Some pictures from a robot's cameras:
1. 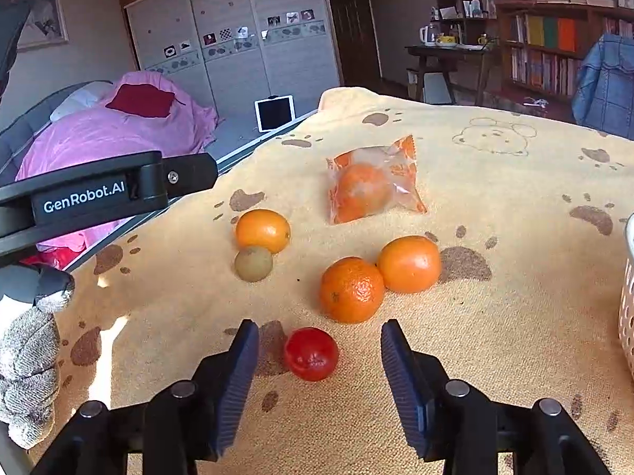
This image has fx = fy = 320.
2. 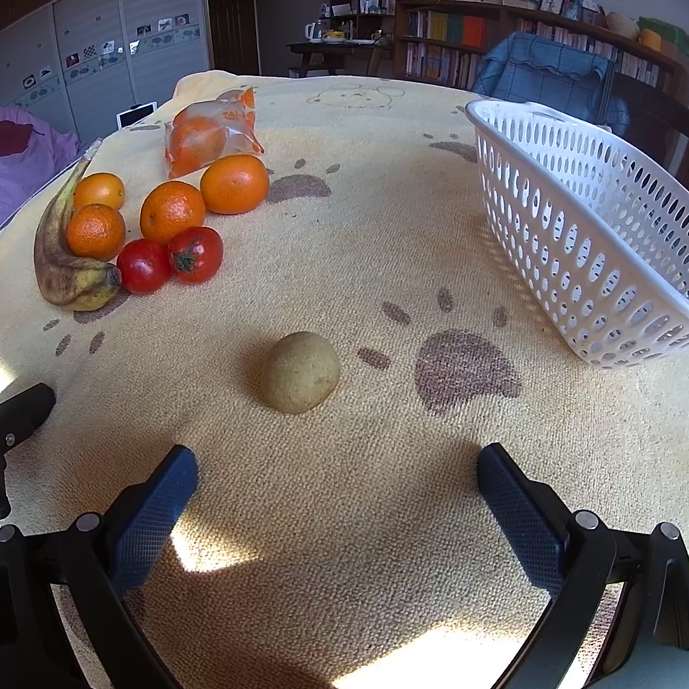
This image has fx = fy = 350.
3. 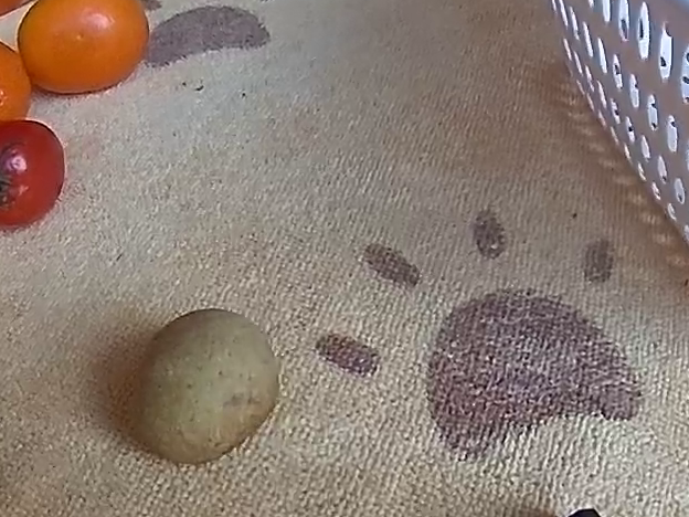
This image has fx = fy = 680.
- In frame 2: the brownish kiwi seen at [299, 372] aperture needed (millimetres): 27
